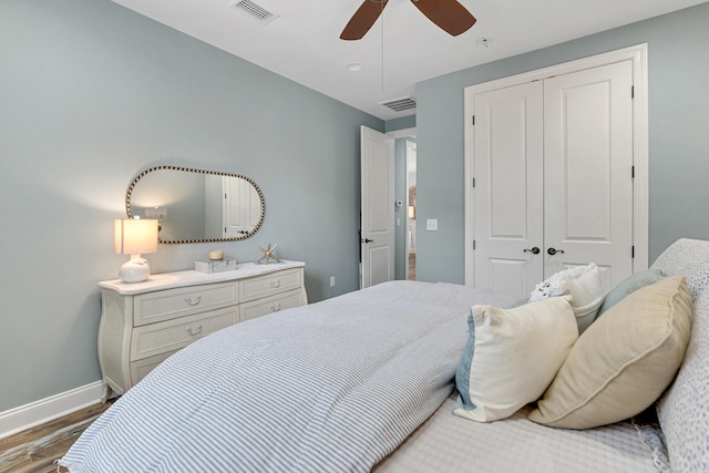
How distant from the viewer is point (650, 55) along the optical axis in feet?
8.14

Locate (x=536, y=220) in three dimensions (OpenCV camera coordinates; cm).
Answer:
(163, -14, 295)

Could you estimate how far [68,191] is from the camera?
208 cm

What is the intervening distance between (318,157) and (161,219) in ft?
6.24

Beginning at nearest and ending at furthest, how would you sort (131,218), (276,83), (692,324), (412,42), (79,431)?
(692,324), (79,431), (131,218), (412,42), (276,83)

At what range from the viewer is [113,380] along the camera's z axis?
6.98ft

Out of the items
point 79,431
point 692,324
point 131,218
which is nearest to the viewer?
point 692,324

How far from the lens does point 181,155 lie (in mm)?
2650

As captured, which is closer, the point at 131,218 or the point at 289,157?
the point at 131,218

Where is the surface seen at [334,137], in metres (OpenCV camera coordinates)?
(-0.25, -1.23, 4.10)

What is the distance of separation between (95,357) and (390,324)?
213cm

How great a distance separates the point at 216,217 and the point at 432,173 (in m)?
2.18

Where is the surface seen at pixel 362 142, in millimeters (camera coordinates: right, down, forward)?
(106, -1199, 4199)

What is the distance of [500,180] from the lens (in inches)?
122

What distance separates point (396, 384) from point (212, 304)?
1.89 m

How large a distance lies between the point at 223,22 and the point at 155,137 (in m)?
1.01

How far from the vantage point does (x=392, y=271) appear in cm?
492

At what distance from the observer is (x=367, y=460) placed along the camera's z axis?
2.21 feet

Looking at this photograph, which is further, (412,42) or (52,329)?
(412,42)

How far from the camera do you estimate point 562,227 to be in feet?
9.32

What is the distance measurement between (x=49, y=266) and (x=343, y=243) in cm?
285

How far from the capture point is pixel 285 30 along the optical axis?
2.60 metres

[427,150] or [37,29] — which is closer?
[37,29]
